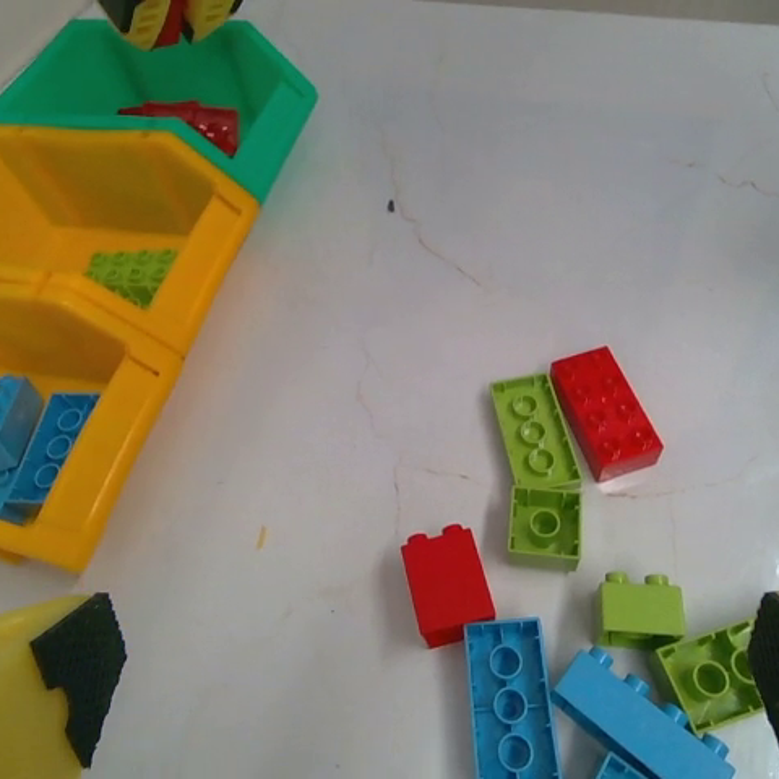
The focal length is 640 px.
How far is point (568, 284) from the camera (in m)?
0.383
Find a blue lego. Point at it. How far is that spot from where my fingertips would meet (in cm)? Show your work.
Where the fingertips would meet: at (430, 626), depth ~ 9.4 cm
Blue lego: at (513, 729), depth ~ 24.2 cm
Forward = object depth - fingertip depth = 24.2 - 9.4 = 14.8 cm
Right of the fingertips ~ 3.4 cm
Down from the fingertips ~ 9.5 cm
Straight-line distance = sqrt(forward**2 + right**2 + down**2) = sqrt(14.8**2 + 3.4**2 + 9.5**2) = 17.9 cm
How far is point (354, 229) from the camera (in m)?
0.427
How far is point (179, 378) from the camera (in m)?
0.376
